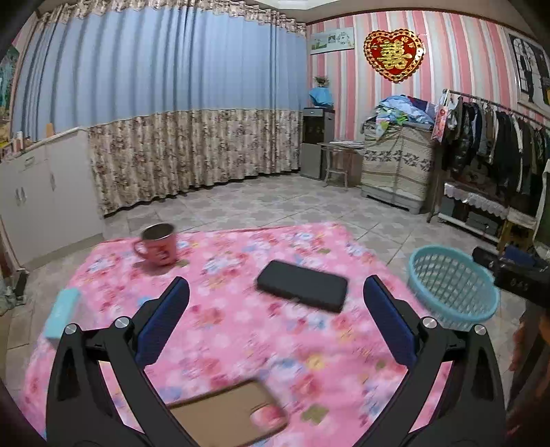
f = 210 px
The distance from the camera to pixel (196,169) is 234 centimeters.
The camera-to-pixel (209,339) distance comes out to 25 centimeters.
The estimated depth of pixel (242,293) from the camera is 34 centimeters.
